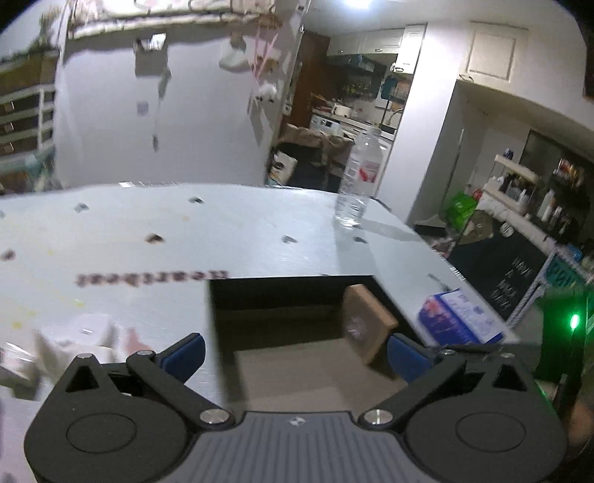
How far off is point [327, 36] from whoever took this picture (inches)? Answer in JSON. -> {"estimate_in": 98.8}
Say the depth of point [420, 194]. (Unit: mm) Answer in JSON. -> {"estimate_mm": 1732}
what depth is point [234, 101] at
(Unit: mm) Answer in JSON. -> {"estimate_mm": 1088}
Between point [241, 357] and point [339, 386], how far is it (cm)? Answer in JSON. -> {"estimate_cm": 10.5}
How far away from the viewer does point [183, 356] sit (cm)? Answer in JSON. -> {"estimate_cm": 11.0}
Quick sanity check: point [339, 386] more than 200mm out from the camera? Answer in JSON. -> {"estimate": true}
